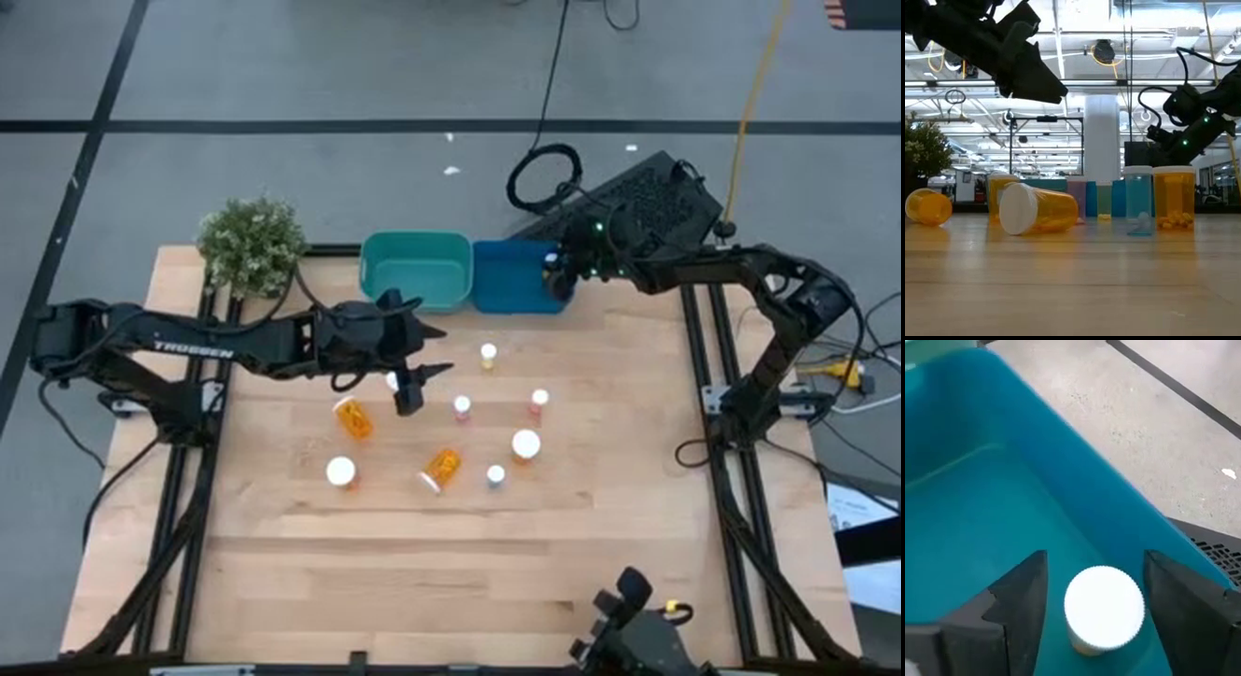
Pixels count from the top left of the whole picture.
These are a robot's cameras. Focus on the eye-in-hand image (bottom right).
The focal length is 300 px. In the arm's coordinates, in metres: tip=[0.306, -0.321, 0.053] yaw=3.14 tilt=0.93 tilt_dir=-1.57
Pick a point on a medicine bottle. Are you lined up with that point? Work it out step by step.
Medicine bottle: at (1104, 607)
Going straight down, the gripper lands at: (1086, 604)
Gap right in the picture ≈ 0.002 m
Gap up in the picture ≈ -0.018 m
Picture right, in the arm's axes = (cos(yaw), sin(yaw)) = (cos(3.14), sin(3.14)) = (-1.000, 0.002)
Picture up, in the arm's axes = (-sin(yaw), cos(yaw)) = (-0.002, -1.000)
Move = gap right × picture right + gap up × picture up = 0.002 × (-1.000, 0.002) + (-0.018) × (-0.002, -1.000) = (-0.002, 0.018) m
Target = tip + move = (0.306, -0.321) + (-0.002, 0.018) = (0.304, -0.303) m
Length of the move = √((-0.002)² + 0.018²) = 0.018 m
Lined up (within 0.02 m)? 0.018 < 0.02, so yes
